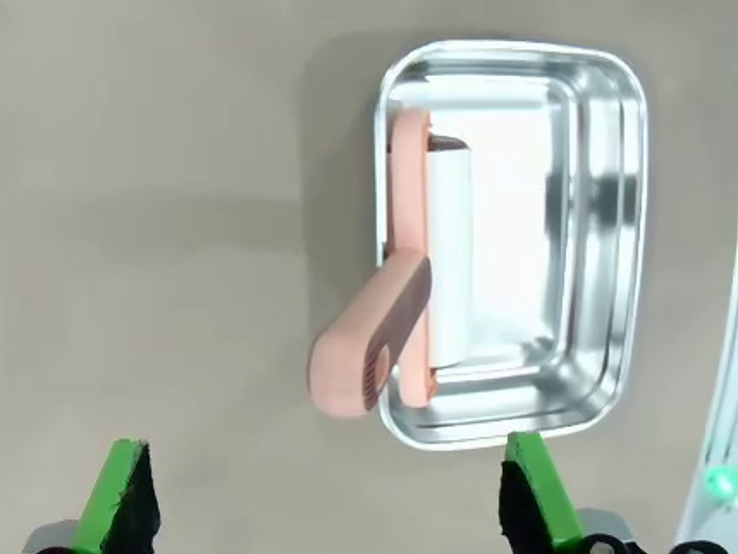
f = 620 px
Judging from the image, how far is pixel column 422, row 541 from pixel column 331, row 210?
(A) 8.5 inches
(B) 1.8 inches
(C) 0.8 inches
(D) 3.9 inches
A
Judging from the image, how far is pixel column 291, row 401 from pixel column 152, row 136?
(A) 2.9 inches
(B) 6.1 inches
B
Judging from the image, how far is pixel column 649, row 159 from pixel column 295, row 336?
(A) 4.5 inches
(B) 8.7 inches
B
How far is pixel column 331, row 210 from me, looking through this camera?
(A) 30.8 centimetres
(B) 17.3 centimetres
A
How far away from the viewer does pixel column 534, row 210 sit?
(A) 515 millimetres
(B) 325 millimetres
B
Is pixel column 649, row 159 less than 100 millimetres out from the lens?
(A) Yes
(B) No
B
